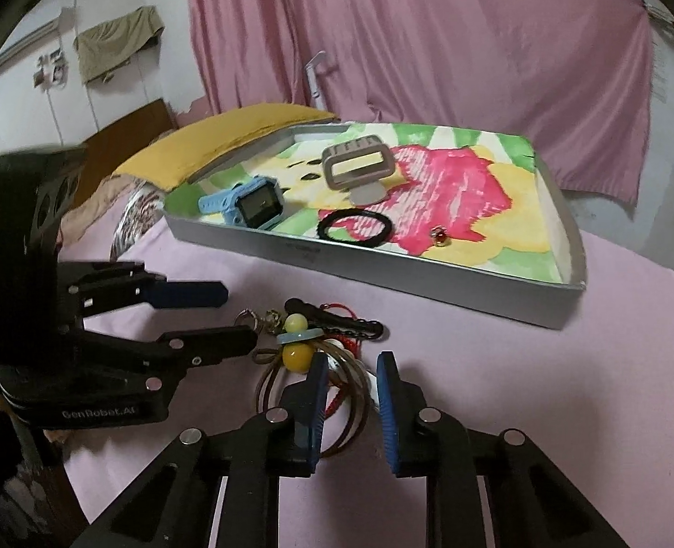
Compute the depth of the point at (397, 292) in camera coordinates. Give it in centimetres. Return JSON.
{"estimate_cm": 17.0}
how far is the point at (352, 282) from the point at (536, 241) in real life
Give it in centimetres. Return JSON.
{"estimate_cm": 14.9}
Report the depth value at the point at (537, 88). Give it in centimetres. Return JSON.
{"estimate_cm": 70.2}
What's the depth of the point at (289, 61) in this frame (centimetres)? Return JSON.
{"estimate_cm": 119.3}
Estimate depth: the point at (224, 294). Give it in centimetres. Return JSON.
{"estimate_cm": 18.2}
Check: the point at (352, 282) nearer than 35 cm to camera? Return JSON.
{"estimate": true}
what is distance between the point at (537, 88) and the point at (289, 61)
Give it in centimetres. Return JSON.
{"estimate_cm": 119.6}
I'd like the distance from the camera to the point at (443, 353). Give it in centimetres. Return JSON.
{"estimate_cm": 13.7}
